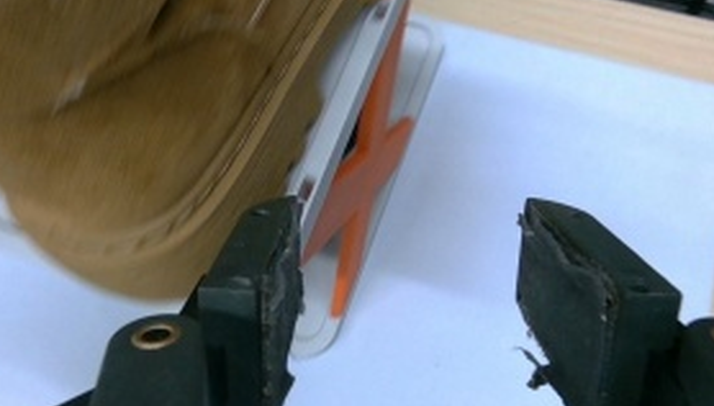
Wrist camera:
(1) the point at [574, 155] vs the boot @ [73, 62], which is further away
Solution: point at [574, 155]
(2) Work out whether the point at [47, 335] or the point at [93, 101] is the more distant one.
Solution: point at [47, 335]
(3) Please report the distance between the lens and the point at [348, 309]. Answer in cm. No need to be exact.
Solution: 36
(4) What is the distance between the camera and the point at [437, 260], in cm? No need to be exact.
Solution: 37
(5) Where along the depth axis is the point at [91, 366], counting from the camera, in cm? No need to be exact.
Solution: 37
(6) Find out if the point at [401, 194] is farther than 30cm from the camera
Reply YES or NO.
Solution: YES
